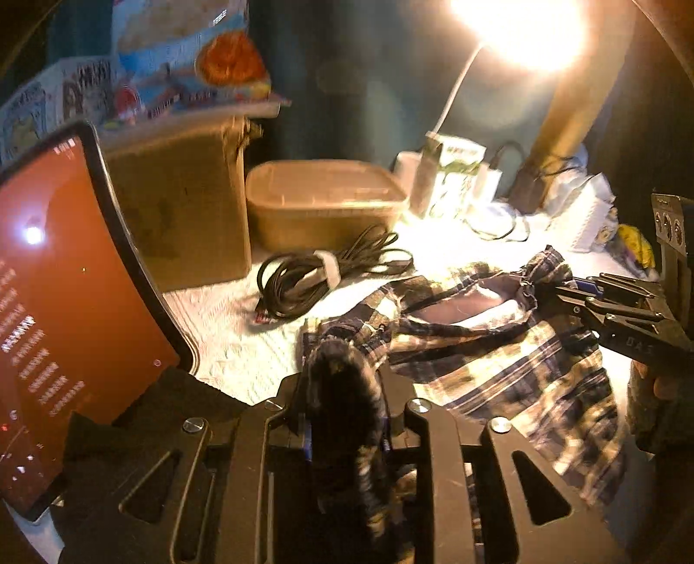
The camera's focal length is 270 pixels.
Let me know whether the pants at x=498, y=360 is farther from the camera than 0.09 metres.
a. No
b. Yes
b.
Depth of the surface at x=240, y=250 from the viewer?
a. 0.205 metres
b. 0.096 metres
a.
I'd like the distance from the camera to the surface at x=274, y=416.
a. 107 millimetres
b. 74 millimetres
b.
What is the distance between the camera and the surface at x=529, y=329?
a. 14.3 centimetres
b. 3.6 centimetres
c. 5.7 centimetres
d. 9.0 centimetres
a.
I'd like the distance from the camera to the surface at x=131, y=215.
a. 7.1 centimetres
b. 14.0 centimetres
b.
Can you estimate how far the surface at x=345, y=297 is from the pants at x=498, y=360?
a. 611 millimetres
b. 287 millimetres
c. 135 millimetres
c.
